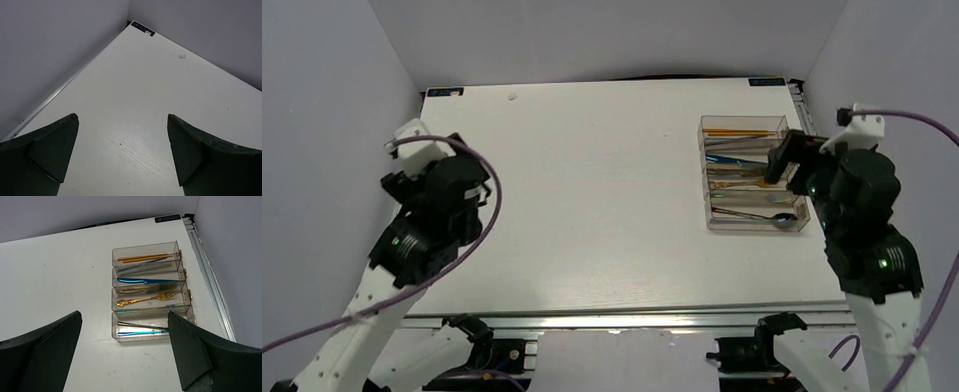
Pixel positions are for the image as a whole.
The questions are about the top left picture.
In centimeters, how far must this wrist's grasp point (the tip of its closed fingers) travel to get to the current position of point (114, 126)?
34.6

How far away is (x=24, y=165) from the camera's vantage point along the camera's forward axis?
0.074 metres

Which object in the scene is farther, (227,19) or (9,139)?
(227,19)

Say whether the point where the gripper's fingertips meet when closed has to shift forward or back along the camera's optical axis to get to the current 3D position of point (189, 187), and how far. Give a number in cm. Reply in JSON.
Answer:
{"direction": "back", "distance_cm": 5.5}

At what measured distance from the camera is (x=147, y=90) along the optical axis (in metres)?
0.561

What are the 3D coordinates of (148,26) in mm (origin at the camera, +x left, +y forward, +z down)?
(-89, 708, -323)

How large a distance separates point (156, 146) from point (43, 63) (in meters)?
0.401

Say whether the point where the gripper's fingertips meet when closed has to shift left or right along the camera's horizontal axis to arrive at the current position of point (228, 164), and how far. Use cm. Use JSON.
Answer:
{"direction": "right", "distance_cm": 4.2}

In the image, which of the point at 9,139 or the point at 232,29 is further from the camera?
the point at 232,29

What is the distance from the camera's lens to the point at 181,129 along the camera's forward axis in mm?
108

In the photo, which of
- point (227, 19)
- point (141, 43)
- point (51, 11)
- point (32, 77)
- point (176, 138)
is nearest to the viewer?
point (176, 138)

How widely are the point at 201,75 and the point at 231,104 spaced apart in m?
0.153

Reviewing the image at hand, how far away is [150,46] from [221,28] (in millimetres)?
262

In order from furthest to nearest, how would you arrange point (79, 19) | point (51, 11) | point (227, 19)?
1. point (227, 19)
2. point (79, 19)
3. point (51, 11)

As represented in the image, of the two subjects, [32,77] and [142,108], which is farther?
[142,108]

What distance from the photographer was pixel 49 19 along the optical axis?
15.04 inches

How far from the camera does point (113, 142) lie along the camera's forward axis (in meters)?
0.467

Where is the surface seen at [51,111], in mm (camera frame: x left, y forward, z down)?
(230, 481, 38)

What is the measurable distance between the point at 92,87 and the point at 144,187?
0.341 m

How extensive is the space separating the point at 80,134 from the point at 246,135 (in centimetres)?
54.5

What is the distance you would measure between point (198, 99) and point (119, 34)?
44.8 centimetres

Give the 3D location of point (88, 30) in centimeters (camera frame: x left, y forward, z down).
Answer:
(13.2, 53.5, -23.2)

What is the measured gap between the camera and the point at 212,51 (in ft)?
2.093

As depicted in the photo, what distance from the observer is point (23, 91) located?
0.439m

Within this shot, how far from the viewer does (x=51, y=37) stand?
0.419 metres

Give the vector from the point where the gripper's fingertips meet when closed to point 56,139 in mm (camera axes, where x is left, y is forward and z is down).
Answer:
(42, -44, 10)

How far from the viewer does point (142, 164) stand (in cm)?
45.0
